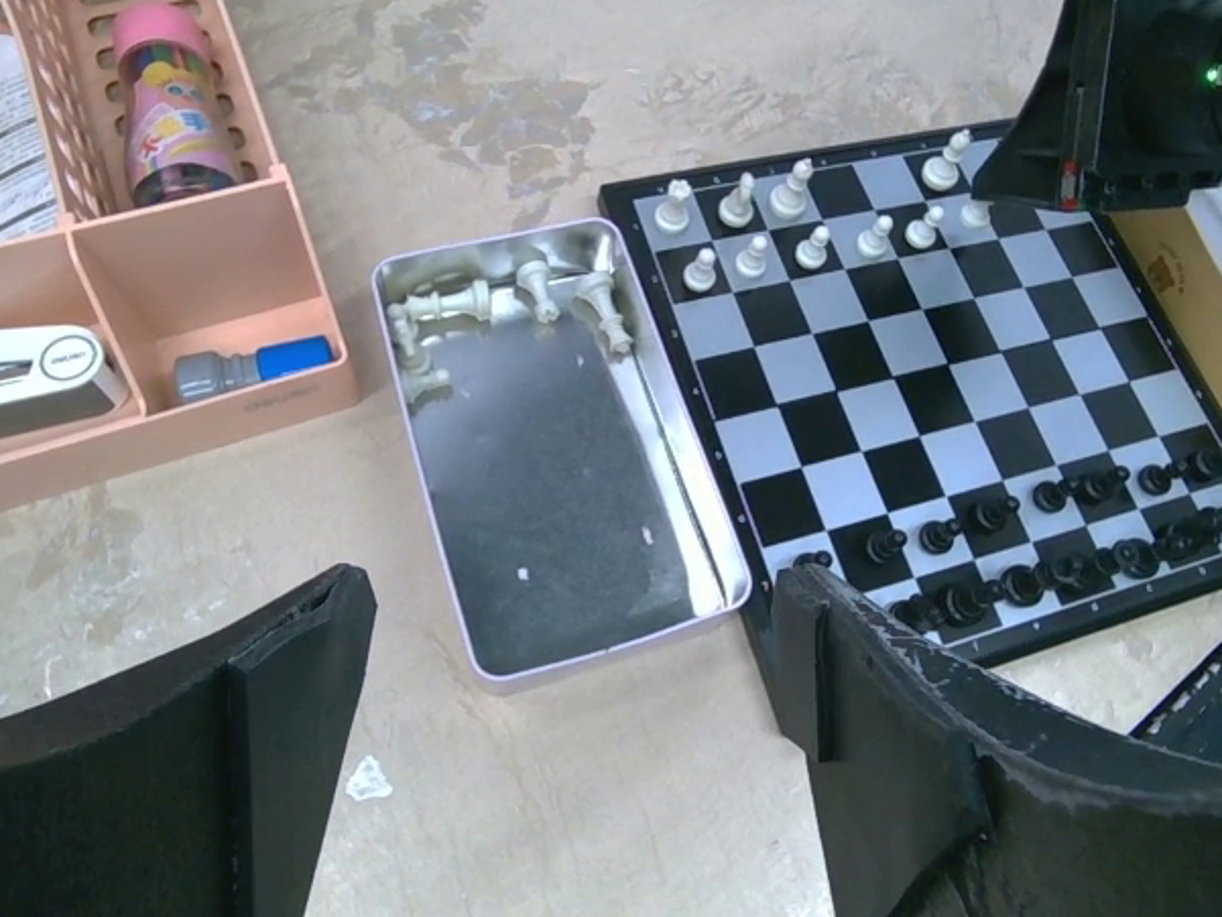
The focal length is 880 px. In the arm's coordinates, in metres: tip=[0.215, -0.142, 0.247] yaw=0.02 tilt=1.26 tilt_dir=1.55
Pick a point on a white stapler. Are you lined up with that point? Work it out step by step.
White stapler: pixel (31, 377)
Where the gripper would land if lowered vertically: (543, 735)
Gap right in the image ≈ -0.206 m
Gap up in the image ≈ 0.123 m
Image right, in the arm's axes = (cos(yaw), sin(yaw)) = (cos(0.02), sin(0.02)) = (1.000, 0.020)
Image up, in the arm's axes = (-sin(yaw), cos(yaw)) = (-0.020, 1.000)
Move = gap right × image right + gap up × image up = -0.206 × (1.000, 0.020) + 0.123 × (-0.020, 1.000) = (-0.208, 0.119) m
Goal = tip + move = (0.215, -0.142) + (-0.208, 0.119) = (0.007, -0.023) m
Length of the move = √((-0.208)² + 0.119²) = 0.240 m
Lined up (within 0.02 m)? 0.240 ≥ 0.02, so no
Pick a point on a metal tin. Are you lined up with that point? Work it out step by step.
Metal tin: pixel (588, 549)
Where the gripper would land if lowered vertically: (543, 735)
Gap right in the image ≈ 0.017 m
Gap up in the image ≈ 0.080 m
Image right, in the arm's axes = (cos(yaw), sin(yaw)) = (cos(0.02), sin(0.02)) = (1.000, 0.020)
Image up, in the arm's axes = (-sin(yaw), cos(yaw)) = (-0.020, 1.000)
Move = gap right × image right + gap up × image up = 0.017 × (1.000, 0.020) + 0.080 × (-0.020, 1.000) = (0.015, 0.080) m
Goal = tip + move = (0.215, -0.142) + (0.015, 0.080) = (0.230, -0.062) m
Length of the move = √(0.015² + 0.080²) = 0.081 m
Lined up (within 0.02 m)? 0.081 ≥ 0.02, so no
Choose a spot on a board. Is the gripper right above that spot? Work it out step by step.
Board: pixel (918, 379)
Where the gripper would land if lowered vertically: (543, 735)
Gap right in the image ≈ 0.177 m
Gap up in the image ≈ 0.167 m
Image right, in the arm's axes = (cos(yaw), sin(yaw)) = (cos(0.02), sin(0.02)) = (1.000, 0.020)
Image up, in the arm's axes = (-sin(yaw), cos(yaw)) = (-0.020, 1.000)
Move = gap right × image right + gap up × image up = 0.177 × (1.000, 0.020) + 0.167 × (-0.020, 1.000) = (0.174, 0.171) m
Goal = tip + move = (0.215, -0.142) + (0.174, 0.171) = (0.389, 0.029) m
Length of the move = √(0.174² + 0.171²) = 0.244 m
Lined up (within 0.02 m)? 0.244 ≥ 0.02, so no
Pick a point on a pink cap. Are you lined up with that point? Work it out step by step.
Pink cap: pixel (145, 23)
Where the gripper would land if lowered vertically: (543, 735)
Gap right in the image ≈ -0.208 m
Gap up in the image ≈ 0.319 m
Image right, in the arm's axes = (cos(yaw), sin(yaw)) = (cos(0.02), sin(0.02)) = (1.000, 0.020)
Image up, in the arm's axes = (-sin(yaw), cos(yaw)) = (-0.020, 1.000)
Move = gap right × image right + gap up × image up = -0.208 × (1.000, 0.020) + 0.319 × (-0.020, 1.000) = (-0.214, 0.315) m
Goal = tip + move = (0.215, -0.142) + (-0.214, 0.315) = (0.001, 0.173) m
Length of the move = √((-0.214)² + 0.315²) = 0.381 m
Lined up (within 0.02 m)? 0.381 ≥ 0.02, so no
